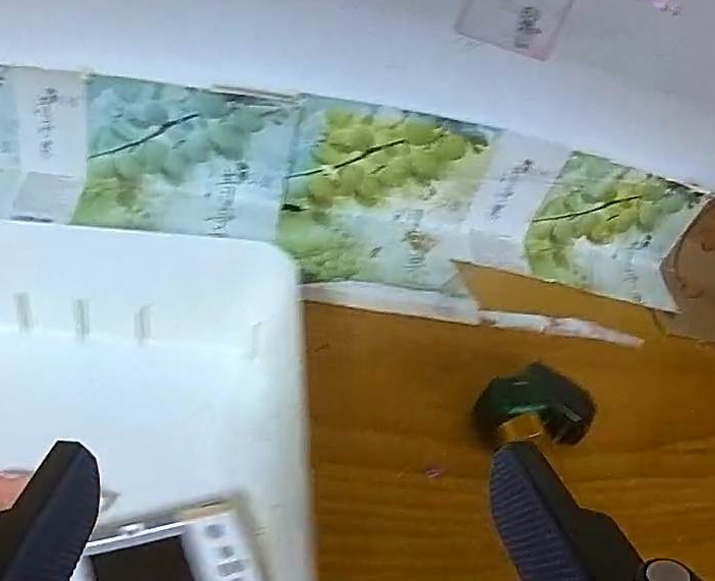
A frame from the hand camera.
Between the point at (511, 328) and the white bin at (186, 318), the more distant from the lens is the point at (511, 328).
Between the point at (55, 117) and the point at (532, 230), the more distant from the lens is the point at (532, 230).
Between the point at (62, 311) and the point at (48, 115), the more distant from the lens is the point at (48, 115).
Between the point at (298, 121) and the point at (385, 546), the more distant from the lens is the point at (298, 121).
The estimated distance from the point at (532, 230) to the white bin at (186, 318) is 30.7 cm.
